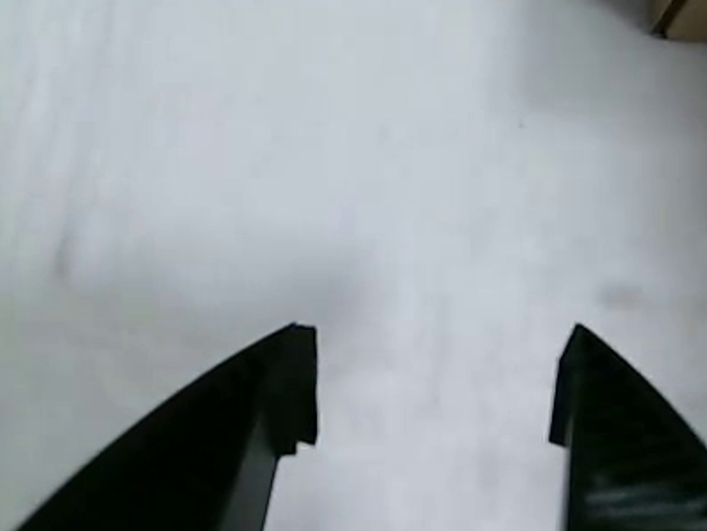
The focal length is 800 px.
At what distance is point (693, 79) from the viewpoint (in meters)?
0.191

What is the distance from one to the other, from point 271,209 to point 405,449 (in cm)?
6.1

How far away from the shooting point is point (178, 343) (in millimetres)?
176

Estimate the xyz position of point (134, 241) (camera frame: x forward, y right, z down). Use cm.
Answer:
(18.2, -5.0, -0.5)

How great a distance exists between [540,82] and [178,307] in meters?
0.100

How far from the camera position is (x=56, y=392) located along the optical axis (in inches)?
6.83

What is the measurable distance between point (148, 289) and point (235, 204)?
2.7cm

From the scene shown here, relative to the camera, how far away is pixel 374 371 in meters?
0.174

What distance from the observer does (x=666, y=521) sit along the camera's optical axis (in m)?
0.089

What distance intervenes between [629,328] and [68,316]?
123 mm

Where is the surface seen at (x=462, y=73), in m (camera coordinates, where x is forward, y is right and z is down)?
(0.192, 0.026, -0.046)

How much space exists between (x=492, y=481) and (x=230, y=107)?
0.103 m

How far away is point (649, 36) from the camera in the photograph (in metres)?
0.194

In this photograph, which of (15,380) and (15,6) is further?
(15,6)

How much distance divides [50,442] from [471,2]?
0.460 ft

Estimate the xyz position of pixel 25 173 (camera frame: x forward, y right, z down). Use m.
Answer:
(0.186, -0.076, -0.021)

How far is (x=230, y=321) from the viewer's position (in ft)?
0.581

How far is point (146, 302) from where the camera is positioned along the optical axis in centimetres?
17.8

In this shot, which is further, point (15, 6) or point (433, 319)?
point (15, 6)

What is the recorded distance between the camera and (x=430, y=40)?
0.638 ft
